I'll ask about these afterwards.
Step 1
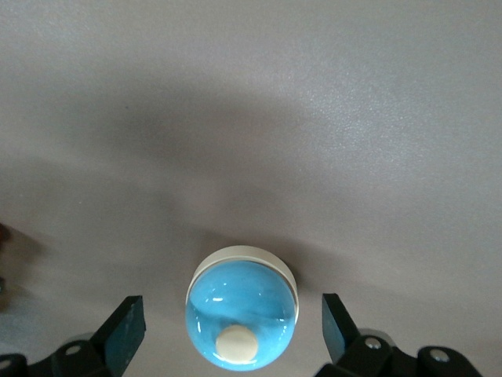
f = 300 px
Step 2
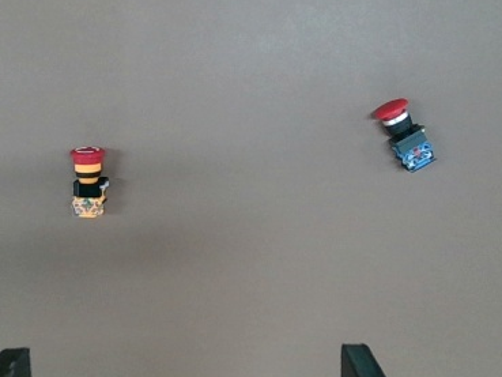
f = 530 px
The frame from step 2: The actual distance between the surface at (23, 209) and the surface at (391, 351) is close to 481mm.
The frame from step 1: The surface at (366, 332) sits 172mm from the camera.
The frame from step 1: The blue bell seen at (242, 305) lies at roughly 142mm from the camera.
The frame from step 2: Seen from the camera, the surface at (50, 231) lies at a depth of 623mm.
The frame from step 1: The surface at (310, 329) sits 180mm from the camera.
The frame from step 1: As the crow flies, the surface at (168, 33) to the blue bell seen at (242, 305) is 135mm.
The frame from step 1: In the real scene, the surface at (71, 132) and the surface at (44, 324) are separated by 121mm, point to point.
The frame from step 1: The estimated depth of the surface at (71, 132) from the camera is 158mm.
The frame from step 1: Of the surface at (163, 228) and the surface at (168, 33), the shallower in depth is the surface at (168, 33).
